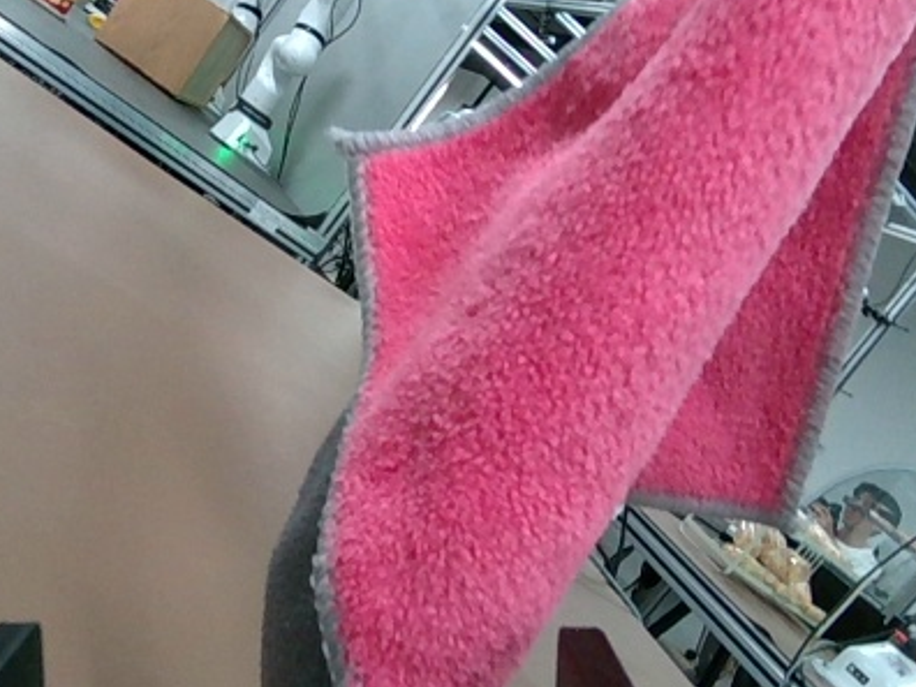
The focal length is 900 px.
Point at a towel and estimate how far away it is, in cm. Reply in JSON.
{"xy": [614, 264], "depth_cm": 13.4}
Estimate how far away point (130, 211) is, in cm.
105.8
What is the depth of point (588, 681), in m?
0.129
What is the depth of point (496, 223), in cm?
15.4
